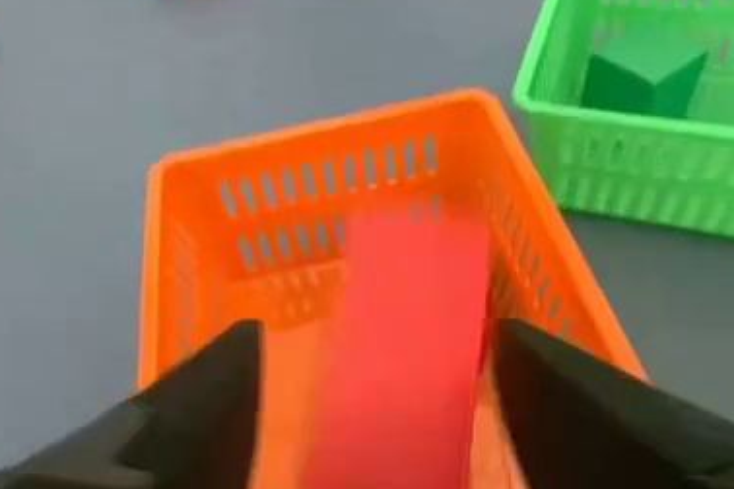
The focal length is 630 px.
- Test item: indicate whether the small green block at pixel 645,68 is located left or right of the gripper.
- Right
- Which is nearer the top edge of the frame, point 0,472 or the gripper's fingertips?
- The gripper's fingertips
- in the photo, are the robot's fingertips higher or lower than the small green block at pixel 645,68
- Lower
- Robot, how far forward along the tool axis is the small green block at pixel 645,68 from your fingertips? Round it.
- 5 in
